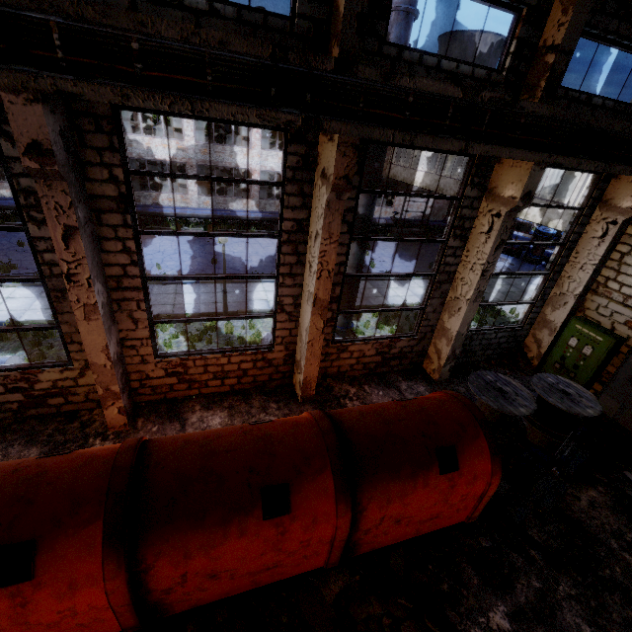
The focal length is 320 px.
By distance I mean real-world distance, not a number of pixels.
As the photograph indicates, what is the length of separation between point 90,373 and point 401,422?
271 inches

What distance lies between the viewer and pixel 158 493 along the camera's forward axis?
4.19 metres

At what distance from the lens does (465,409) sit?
6156mm

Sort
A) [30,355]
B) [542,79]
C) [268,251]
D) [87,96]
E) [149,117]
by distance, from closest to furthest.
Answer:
[87,96], [542,79], [30,355], [268,251], [149,117]

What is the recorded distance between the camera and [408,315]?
14.3m

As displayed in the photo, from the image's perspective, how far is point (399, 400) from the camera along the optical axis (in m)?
6.43

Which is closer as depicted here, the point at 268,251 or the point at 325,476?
the point at 325,476

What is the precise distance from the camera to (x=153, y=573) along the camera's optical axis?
402 cm

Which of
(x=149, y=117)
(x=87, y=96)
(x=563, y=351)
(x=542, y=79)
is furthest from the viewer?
(x=149, y=117)

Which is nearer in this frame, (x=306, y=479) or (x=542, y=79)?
(x=306, y=479)

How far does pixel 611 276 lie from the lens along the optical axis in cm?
942

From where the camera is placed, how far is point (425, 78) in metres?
5.28

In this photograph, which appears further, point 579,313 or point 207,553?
point 579,313

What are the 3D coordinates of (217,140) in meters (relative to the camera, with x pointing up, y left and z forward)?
(17.13, 9.61, 30.89)

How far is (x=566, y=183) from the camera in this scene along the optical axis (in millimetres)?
16828

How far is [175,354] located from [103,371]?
61.6 inches

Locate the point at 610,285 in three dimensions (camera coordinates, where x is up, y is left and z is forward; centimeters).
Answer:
(90, -883, 946)

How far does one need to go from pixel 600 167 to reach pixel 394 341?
6.41m

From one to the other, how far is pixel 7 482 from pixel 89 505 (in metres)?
1.12

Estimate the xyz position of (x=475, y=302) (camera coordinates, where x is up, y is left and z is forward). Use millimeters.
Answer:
(367, -4384, 8688)

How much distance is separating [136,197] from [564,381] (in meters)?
26.0

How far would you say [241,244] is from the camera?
68.9ft

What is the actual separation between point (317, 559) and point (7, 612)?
391cm
